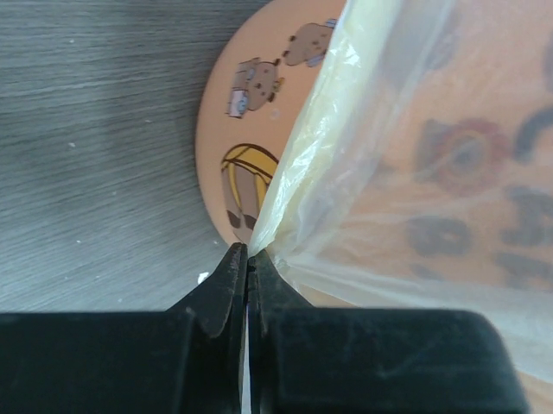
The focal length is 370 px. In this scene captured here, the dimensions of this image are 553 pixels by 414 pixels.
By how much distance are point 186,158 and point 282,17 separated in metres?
0.101

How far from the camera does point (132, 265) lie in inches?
8.92

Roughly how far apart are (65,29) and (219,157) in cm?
9.5

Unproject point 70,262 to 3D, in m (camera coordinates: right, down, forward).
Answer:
(-0.113, 0.031, 0.197)

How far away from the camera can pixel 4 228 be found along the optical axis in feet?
0.557

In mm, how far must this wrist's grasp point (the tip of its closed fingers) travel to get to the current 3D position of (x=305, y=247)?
30

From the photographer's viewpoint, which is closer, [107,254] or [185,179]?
[107,254]

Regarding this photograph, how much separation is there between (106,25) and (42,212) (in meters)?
0.100

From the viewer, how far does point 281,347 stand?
33 millimetres

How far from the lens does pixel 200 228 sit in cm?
26.0

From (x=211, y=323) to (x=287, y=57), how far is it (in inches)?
5.54

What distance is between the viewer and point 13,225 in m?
0.172

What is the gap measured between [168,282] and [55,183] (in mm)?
102

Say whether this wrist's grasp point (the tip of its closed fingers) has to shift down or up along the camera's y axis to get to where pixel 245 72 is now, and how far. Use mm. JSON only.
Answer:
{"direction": "up", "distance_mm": 88}

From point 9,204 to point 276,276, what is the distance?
0.143 meters

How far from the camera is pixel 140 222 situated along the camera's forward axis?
22.4cm

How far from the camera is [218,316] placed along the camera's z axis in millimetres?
78

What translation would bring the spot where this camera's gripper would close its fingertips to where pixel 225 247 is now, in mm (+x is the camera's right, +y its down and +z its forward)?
(-26, 12, 134)

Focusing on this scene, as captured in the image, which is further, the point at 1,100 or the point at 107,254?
the point at 107,254

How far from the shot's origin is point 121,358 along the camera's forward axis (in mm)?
30

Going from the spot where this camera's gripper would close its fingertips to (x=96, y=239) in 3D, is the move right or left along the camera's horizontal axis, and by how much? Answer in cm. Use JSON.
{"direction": "left", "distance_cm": 9.0}

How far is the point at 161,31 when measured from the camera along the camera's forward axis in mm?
204

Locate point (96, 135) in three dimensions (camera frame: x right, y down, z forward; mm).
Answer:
(-96, -38, 192)

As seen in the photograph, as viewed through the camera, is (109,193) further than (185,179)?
No

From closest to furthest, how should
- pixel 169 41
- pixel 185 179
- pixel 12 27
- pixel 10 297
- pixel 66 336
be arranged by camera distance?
pixel 66 336 → pixel 12 27 → pixel 10 297 → pixel 169 41 → pixel 185 179

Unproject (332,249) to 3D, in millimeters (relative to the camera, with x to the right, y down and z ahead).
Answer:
(24, 19, 167)

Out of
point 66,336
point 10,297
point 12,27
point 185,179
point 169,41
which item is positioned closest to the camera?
point 66,336
